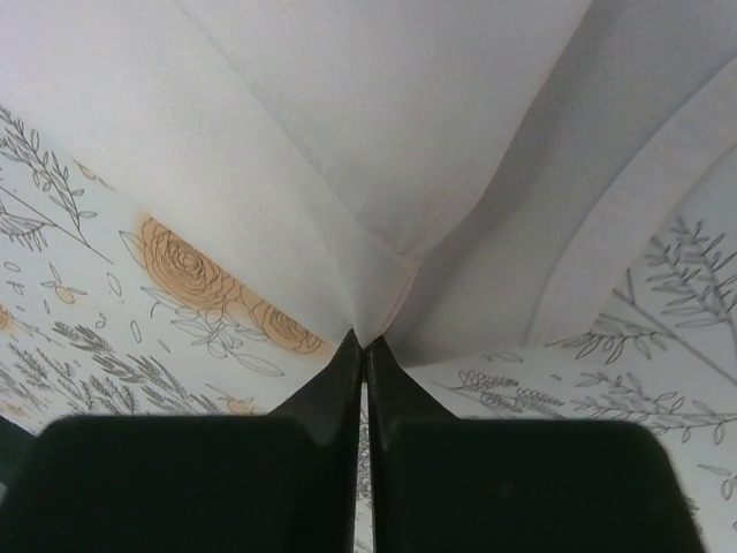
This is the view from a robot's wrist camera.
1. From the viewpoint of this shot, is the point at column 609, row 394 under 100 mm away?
No.
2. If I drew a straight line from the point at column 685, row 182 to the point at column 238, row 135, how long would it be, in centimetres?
Roughly 10.7 cm in a straight line.
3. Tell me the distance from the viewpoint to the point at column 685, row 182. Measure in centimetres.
9.7 cm.
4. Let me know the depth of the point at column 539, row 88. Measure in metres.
Roughly 0.094 m.
